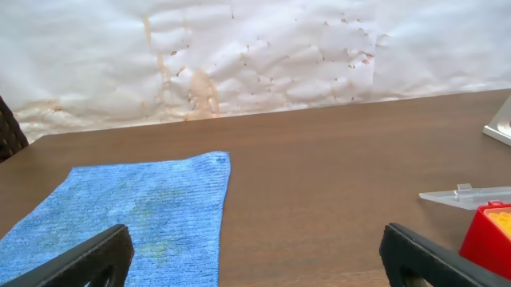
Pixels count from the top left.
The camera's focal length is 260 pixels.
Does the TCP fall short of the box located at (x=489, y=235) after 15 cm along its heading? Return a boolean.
false
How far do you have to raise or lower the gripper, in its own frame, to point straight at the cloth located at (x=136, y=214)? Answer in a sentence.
It's 16.9 cm down.
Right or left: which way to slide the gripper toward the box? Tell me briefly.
The box? right.
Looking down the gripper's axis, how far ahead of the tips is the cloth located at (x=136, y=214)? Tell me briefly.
Roughly 19.0 cm ahead of the tips.
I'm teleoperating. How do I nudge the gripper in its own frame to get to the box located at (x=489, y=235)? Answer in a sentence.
Move the gripper 19.5 cm to the right, 9.0 cm down and 10.1 cm forward.
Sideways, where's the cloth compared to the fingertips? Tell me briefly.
16.8 cm to the left.
